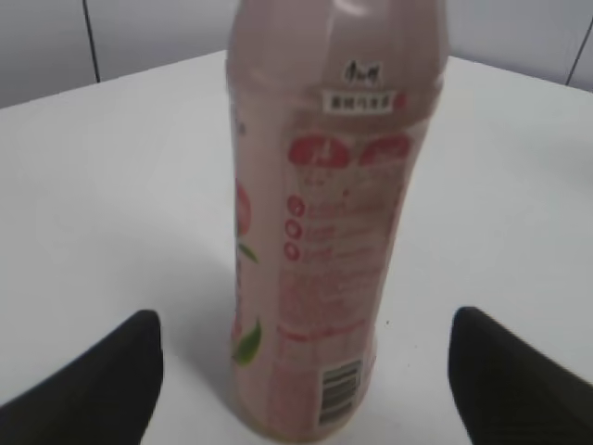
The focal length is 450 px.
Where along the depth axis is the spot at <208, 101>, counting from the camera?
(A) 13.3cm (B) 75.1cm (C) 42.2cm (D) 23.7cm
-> (C) 42.2cm
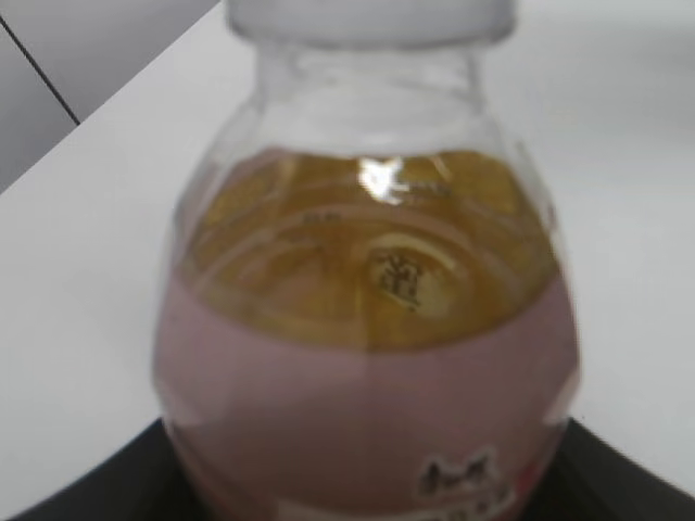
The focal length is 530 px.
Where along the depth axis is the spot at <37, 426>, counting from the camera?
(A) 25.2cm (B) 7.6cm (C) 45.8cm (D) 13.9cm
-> (A) 25.2cm
